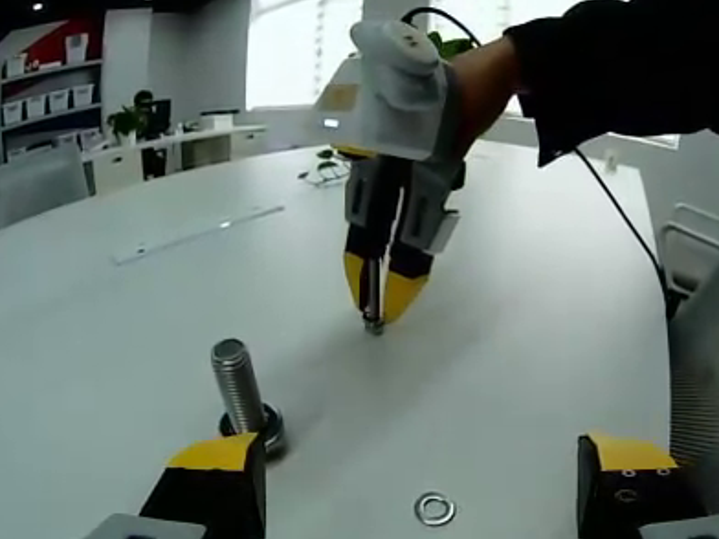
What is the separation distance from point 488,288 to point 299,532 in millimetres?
292

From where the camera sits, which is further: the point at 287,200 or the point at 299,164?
the point at 299,164

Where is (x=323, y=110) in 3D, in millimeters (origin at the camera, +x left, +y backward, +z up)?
(21, -201, 87)

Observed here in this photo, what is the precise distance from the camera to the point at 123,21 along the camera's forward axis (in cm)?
402.9

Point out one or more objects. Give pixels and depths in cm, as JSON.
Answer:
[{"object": "loose washer", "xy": [435, 508], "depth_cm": 16.1}]

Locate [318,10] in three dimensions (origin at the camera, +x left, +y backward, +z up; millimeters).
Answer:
(519, -3405, 2698)

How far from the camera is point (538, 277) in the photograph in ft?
1.30

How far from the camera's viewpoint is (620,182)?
0.99 metres

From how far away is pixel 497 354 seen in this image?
0.898 ft

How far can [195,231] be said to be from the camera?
55.0 centimetres

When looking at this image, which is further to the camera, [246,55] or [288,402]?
[246,55]

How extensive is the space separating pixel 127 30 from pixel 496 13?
5082 mm

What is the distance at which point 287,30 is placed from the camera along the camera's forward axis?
375.4 centimetres

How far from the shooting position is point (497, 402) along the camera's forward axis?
22.7 centimetres

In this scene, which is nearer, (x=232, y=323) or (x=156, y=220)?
(x=232, y=323)

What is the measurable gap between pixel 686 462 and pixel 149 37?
659.8 centimetres

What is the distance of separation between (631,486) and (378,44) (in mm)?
200

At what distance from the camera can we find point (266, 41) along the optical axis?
4.00m
